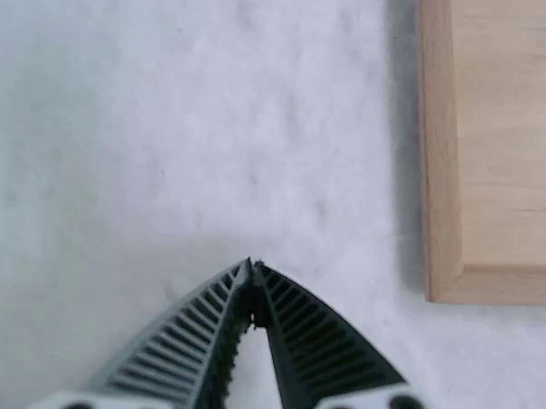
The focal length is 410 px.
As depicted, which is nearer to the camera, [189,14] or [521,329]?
[521,329]

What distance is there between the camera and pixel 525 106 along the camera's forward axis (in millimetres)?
134

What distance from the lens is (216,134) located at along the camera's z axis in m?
0.141

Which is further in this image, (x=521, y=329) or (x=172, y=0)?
(x=172, y=0)

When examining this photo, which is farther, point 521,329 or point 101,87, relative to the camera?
point 101,87

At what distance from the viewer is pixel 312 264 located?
0.132 metres

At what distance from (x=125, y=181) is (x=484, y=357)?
0.421 ft

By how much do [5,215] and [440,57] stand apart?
0.517 feet

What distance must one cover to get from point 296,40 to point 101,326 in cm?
11.7

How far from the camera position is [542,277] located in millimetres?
121

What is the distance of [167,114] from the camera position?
0.143 meters

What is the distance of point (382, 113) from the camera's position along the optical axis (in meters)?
0.137

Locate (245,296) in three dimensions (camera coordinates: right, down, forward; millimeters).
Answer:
(-8, 26, 116)

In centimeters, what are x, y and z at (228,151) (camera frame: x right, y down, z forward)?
(-1.5, -1.8, 14.0)

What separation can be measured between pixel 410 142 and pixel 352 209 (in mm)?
30

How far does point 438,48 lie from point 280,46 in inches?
2.08

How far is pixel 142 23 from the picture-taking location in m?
0.149

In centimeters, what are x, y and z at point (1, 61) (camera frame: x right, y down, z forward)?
(-10.1, -5.3, 15.2)

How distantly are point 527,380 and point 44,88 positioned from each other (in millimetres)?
187

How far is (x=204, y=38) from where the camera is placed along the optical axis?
14.6cm

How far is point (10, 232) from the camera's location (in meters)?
0.143
